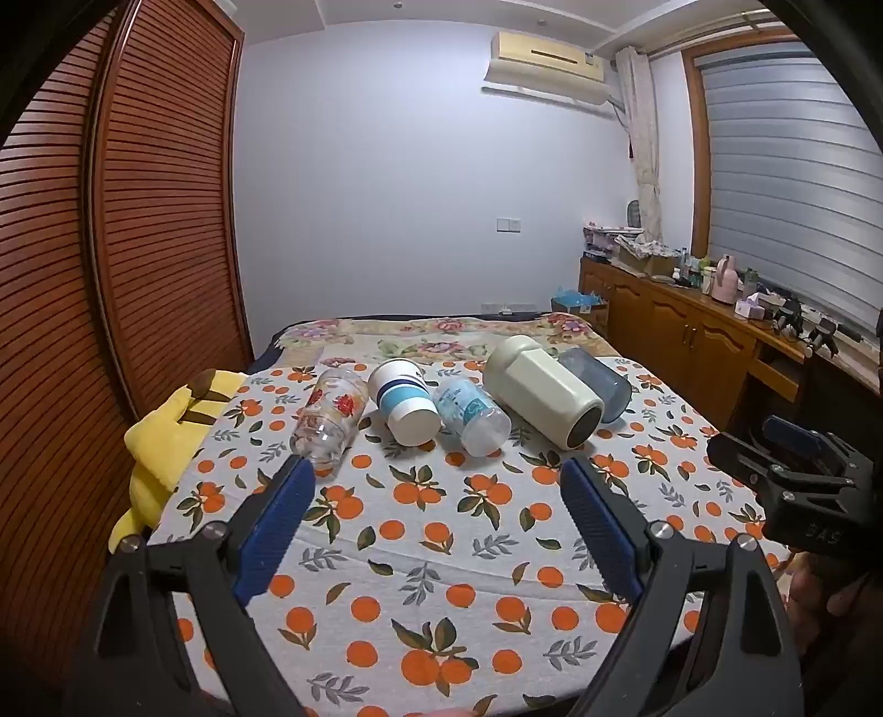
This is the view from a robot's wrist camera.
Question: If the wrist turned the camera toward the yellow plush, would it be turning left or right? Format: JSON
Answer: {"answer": "left"}

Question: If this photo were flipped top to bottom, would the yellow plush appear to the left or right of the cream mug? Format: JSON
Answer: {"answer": "left"}

